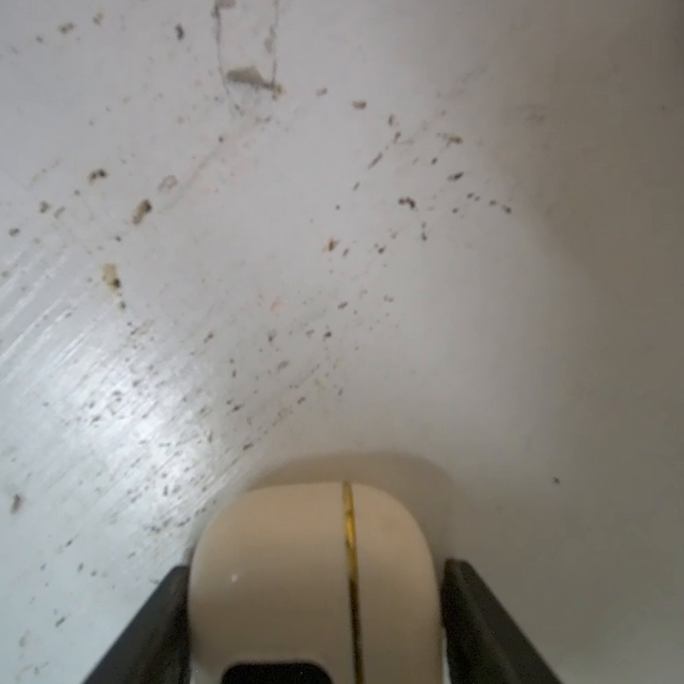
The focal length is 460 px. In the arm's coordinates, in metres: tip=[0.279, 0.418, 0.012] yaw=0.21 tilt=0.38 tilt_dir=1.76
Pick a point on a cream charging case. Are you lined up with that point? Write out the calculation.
Cream charging case: at (313, 583)
Where the gripper would land: (313, 590)
Gap right in the image ≈ -0.001 m
Gap up in the image ≈ 0.011 m
Image right, in the arm's axes = (cos(yaw), sin(yaw)) = (cos(0.21), sin(0.21)) = (0.978, 0.208)
Image up, in the arm's axes = (-sin(yaw), cos(yaw)) = (-0.208, 0.978)
Move = gap right · image right + gap up · image up = -0.001 · (0.978, 0.208) + 0.011 · (-0.208, 0.978) = (-0.003, 0.011) m
New position = tip + move = (0.279, 0.418) + (-0.003, 0.011) = (0.276, 0.429) m
Distance to move = √((-0.003)² + 0.011²) = 0.011 m
Lined up (within 0.02 m)? 0.011 < 0.02, so yes
